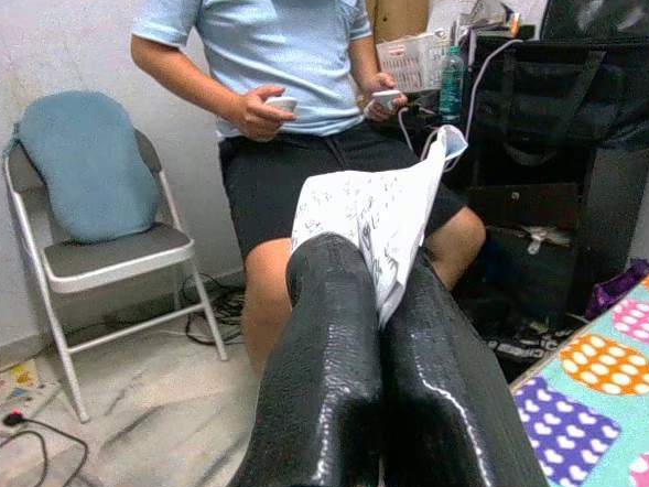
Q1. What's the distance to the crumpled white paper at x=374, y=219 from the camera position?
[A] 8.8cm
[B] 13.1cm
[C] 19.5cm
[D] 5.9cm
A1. A

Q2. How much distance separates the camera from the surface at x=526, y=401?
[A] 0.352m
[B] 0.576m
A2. B

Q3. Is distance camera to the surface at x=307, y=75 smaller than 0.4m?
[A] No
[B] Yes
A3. A

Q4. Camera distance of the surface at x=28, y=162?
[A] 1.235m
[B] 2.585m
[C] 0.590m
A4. A

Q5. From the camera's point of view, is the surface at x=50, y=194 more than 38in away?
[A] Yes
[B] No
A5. A

